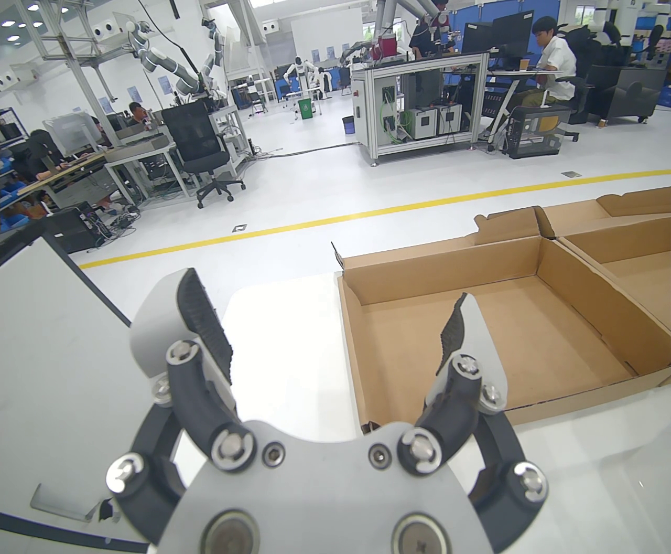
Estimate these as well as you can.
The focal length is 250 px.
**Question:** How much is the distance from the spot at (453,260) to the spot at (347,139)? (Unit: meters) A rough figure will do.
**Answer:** 4.0

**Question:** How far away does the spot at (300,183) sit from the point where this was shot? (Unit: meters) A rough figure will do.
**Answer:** 2.9

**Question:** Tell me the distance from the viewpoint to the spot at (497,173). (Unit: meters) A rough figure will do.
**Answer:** 2.3

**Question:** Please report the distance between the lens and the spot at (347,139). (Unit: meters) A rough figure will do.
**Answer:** 3.8

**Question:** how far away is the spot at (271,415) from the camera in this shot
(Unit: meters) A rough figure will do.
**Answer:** 0.3

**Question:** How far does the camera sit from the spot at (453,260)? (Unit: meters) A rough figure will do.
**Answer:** 0.4

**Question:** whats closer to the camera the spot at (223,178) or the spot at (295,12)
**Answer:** spot at (223,178)

